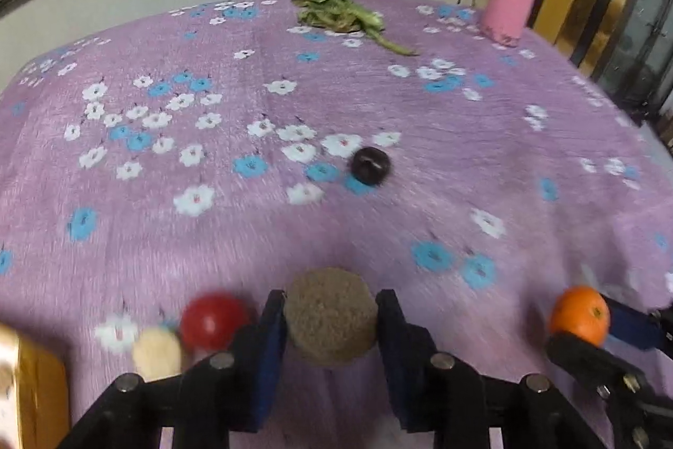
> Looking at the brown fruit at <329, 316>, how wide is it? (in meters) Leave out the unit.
0.03
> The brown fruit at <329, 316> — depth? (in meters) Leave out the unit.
0.10
